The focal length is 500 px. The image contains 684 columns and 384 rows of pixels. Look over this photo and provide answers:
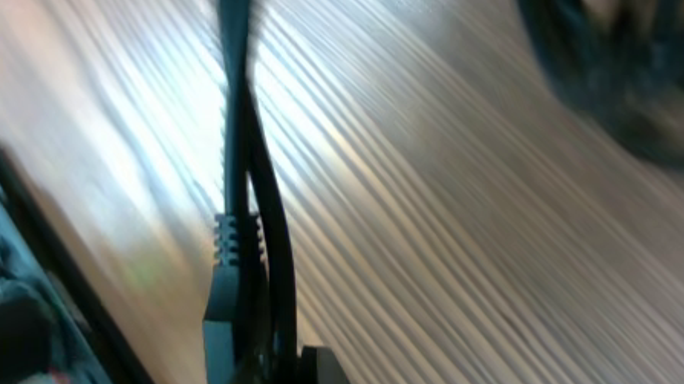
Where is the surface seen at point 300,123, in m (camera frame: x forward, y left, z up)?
(0.232, 0.020, 0.032)

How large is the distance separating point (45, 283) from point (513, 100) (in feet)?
0.995

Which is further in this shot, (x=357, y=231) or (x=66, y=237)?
(x=66, y=237)

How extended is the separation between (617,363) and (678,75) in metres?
0.102

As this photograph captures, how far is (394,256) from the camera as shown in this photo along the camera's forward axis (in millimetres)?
223

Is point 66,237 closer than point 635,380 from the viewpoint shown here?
No

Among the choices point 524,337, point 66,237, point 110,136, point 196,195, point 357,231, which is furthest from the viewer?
point 66,237

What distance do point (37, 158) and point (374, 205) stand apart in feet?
0.856

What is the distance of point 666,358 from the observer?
0.601ft

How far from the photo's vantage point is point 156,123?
27.5 centimetres

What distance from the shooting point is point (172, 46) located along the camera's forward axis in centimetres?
25.9

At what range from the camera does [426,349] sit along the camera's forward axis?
22.4cm

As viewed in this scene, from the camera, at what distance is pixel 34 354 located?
0.289 m

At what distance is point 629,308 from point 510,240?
0.147 feet

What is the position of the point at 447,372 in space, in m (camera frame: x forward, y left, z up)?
(0.221, -0.045, -0.078)

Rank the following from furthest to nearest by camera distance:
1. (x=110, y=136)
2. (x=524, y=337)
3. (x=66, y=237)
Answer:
(x=66, y=237) > (x=110, y=136) > (x=524, y=337)

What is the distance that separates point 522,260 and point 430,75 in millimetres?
80

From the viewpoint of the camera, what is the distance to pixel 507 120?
0.630 feet

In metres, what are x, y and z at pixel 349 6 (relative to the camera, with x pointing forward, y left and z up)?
(0.211, -0.003, 0.079)

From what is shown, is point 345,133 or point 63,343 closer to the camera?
point 345,133

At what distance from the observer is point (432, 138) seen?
0.206 metres

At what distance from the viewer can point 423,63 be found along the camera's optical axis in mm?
202

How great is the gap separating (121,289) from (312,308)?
0.149 metres
